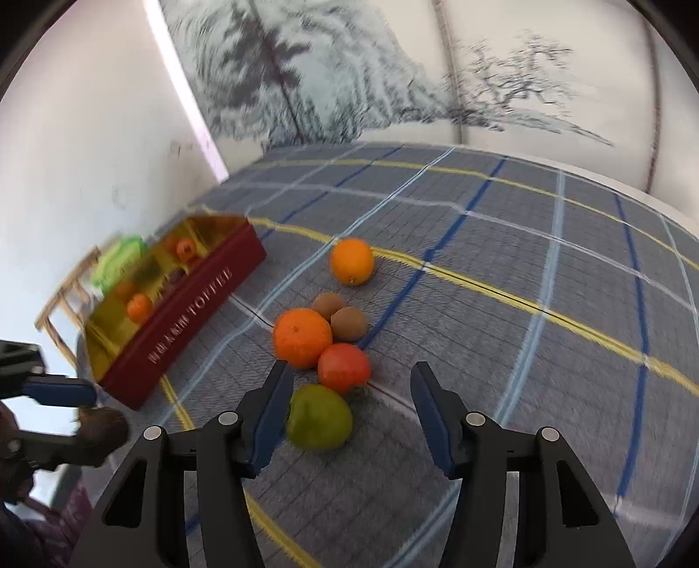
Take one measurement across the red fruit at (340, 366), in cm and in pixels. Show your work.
Real size ≈ 3.2 cm
Edges: (319, 357), (369, 380)
Size in the image = √((369 − 319)² + (380 − 357)²) = 55 px
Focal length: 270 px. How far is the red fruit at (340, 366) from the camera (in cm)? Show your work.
Depth = focal length × real size ÷ size in the image = 270 × 3.2 ÷ 55 = 15.7 cm
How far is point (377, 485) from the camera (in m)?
0.117
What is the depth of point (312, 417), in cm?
12.3
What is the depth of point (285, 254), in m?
0.283
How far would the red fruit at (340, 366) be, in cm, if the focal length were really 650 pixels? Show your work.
Depth = focal length × real size ÷ size in the image = 650 × 3.2 ÷ 55 = 37.8 cm
